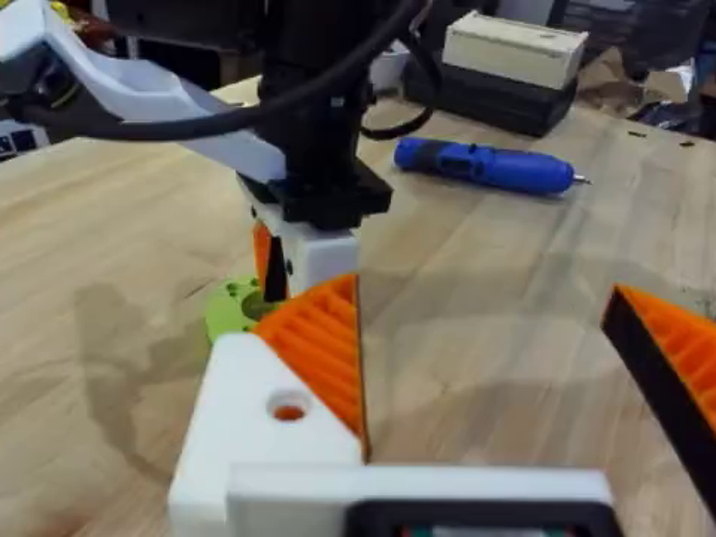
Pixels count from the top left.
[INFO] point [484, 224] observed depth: 56.8 cm
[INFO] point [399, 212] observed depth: 57.2 cm
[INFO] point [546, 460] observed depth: 33.9 cm
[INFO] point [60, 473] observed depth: 30.2 cm
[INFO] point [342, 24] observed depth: 25.2 cm
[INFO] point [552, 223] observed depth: 58.4 cm
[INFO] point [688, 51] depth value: 134.2 cm
